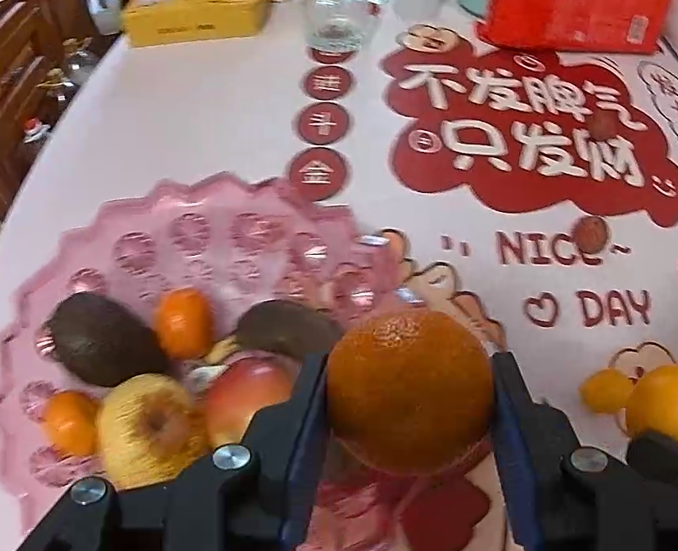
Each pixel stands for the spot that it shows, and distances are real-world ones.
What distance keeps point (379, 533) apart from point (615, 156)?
0.433m

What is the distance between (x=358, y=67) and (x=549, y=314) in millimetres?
345

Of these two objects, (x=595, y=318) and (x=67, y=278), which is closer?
(x=67, y=278)

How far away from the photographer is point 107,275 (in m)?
0.322

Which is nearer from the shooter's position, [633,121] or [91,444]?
[91,444]

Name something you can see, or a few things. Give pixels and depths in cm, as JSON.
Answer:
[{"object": "red apple", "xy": [241, 401], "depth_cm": 25.4}, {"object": "pink plate", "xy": [215, 213], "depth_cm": 33.5}, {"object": "yellow apple", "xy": [142, 429], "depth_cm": 23.9}]

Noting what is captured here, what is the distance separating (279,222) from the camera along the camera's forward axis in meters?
0.329

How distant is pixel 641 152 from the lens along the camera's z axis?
0.446 metres

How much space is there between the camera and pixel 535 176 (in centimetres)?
42.4

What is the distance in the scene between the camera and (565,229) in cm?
39.1

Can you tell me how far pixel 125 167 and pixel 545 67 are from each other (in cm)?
49.3

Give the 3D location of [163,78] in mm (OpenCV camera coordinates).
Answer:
(-211, -225, 515)

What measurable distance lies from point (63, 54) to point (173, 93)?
1.300 metres

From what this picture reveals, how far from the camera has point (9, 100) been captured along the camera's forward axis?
1167 millimetres

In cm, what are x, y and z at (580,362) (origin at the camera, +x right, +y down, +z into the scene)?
(17.6, 6.7, 32.5)

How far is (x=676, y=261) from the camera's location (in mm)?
369

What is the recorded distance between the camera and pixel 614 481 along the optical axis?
68 mm

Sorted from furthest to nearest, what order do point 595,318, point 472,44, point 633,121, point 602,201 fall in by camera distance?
point 472,44 → point 633,121 → point 602,201 → point 595,318
